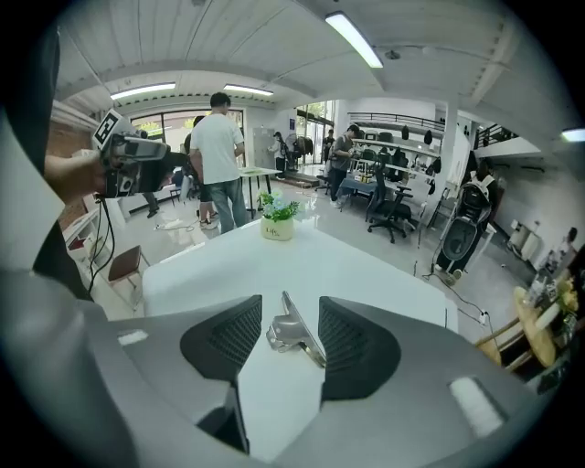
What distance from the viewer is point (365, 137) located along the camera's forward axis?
2.411 metres

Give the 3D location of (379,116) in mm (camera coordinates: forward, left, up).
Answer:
(5374, -4789, 6045)

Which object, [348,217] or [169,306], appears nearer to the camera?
[169,306]

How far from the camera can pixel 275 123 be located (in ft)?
14.801

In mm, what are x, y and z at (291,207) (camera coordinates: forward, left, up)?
(440, -4, 70)

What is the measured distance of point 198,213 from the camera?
208.0 cm

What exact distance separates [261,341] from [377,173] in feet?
7.113

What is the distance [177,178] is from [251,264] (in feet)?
13.004

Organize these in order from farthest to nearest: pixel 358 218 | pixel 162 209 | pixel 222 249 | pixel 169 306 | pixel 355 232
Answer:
1. pixel 162 209
2. pixel 358 218
3. pixel 355 232
4. pixel 222 249
5. pixel 169 306

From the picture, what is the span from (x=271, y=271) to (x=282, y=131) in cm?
601.6

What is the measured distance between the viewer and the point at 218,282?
0.331 metres

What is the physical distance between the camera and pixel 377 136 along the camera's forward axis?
2.254 meters

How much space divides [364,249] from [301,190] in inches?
97.83

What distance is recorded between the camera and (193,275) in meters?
0.342

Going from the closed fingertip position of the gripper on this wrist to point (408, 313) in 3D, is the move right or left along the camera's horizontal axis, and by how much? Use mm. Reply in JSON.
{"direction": "right", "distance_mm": 301}

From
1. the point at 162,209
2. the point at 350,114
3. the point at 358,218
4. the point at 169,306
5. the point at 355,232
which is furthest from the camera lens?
the point at 350,114

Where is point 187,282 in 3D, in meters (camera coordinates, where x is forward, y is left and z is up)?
(0.318, 0.281, -0.147)

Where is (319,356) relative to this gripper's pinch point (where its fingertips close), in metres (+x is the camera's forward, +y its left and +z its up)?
(0.088, -0.060, -0.176)

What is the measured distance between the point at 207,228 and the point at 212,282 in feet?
6.724

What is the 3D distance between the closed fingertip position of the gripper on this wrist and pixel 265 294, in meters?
0.237

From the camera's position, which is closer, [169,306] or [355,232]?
[169,306]

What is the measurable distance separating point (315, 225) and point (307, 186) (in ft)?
6.879

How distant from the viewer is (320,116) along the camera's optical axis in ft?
16.702

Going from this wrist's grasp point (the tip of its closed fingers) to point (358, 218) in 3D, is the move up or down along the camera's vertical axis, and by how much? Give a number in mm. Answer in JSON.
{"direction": "up", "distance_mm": 248}

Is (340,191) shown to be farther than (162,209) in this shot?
No

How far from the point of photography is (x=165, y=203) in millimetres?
3113

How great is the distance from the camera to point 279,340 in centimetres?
18.9
